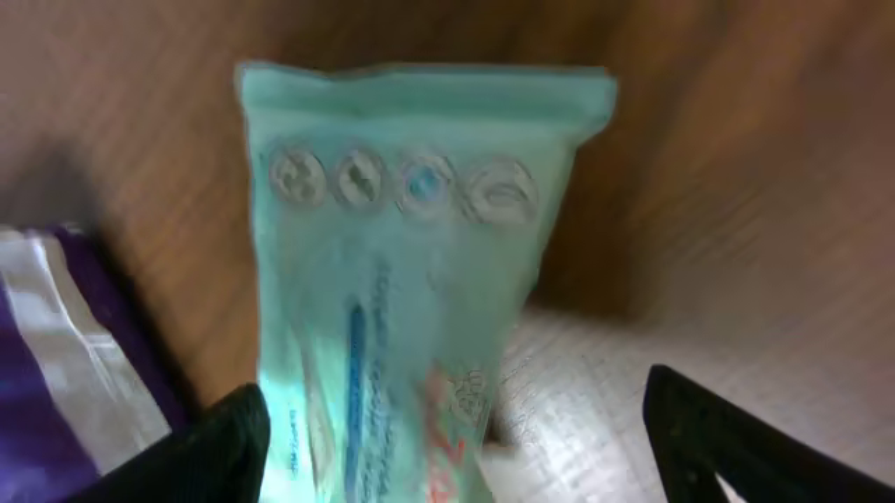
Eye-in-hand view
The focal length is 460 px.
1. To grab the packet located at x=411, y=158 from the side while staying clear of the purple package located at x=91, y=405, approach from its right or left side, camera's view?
Right
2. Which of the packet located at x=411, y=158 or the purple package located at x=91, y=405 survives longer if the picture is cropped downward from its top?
The purple package
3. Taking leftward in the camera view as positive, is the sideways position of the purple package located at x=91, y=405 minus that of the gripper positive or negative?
Positive
